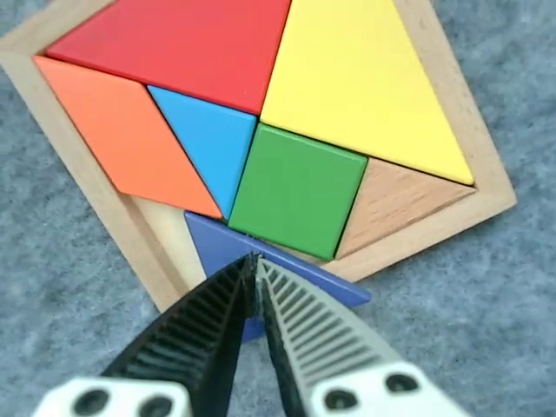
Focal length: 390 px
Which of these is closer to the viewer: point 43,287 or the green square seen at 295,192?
the green square seen at 295,192
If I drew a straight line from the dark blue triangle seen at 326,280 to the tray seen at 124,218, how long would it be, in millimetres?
69mm
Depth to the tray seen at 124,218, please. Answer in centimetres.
13.0cm
